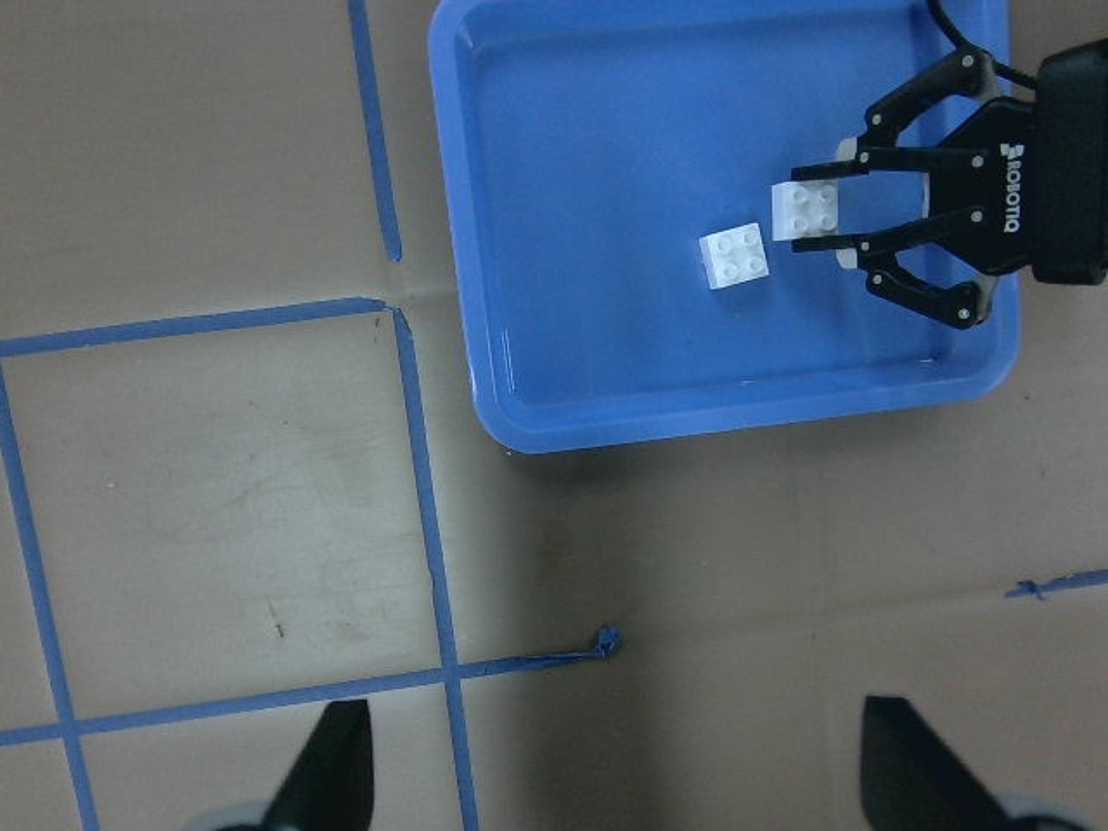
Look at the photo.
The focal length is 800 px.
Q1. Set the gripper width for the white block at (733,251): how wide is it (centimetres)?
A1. 3.6 cm

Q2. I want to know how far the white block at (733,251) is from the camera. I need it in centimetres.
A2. 48.0 cm

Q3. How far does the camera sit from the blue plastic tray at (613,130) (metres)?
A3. 0.484 m

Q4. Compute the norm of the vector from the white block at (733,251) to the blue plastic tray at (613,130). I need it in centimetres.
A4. 10.3 cm

